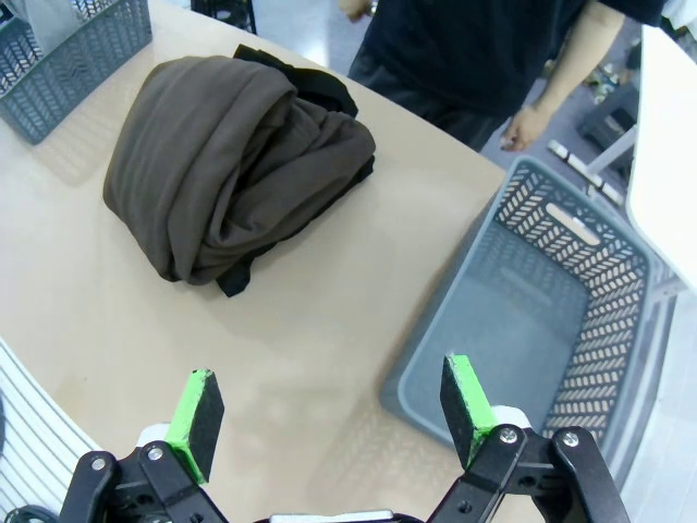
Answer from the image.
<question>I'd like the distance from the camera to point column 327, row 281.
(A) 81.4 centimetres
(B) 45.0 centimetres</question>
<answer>(B)</answer>
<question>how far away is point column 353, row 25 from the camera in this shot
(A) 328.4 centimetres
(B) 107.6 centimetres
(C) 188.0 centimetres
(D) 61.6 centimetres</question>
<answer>(C)</answer>
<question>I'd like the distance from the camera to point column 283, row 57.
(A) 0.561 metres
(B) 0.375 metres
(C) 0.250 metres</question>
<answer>(A)</answer>
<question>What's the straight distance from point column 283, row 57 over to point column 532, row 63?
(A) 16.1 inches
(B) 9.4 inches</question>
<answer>(A)</answer>
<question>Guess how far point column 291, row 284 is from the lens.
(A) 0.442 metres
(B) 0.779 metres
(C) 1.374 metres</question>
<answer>(A)</answer>
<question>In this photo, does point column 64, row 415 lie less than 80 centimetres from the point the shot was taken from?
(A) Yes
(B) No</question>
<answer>(A)</answer>
